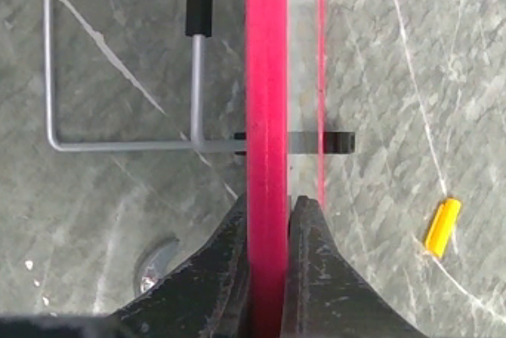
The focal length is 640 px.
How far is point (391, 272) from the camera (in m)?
0.438
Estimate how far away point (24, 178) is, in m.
0.309
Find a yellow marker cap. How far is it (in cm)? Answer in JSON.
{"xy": [446, 214], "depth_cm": 45.4}
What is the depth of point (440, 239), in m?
0.450
